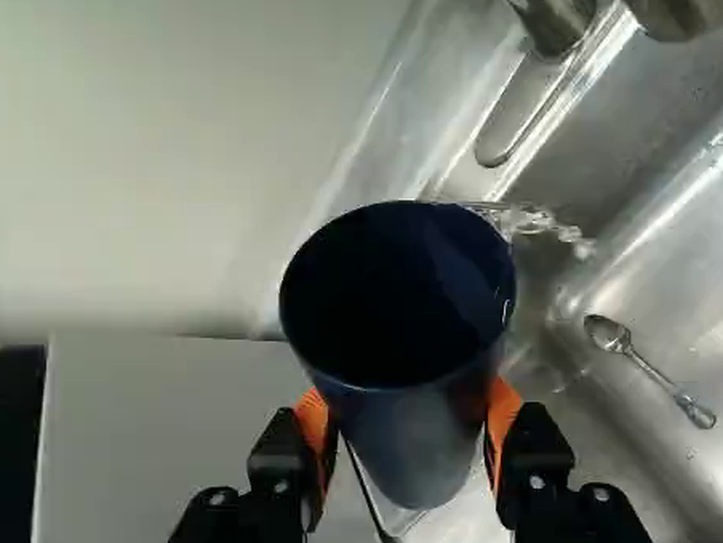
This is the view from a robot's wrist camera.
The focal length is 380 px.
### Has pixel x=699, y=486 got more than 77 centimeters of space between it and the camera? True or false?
false

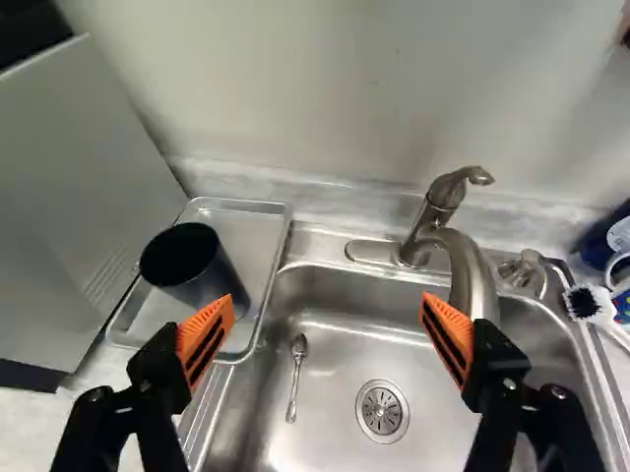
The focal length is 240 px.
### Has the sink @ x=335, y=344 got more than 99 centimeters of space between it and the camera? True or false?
false

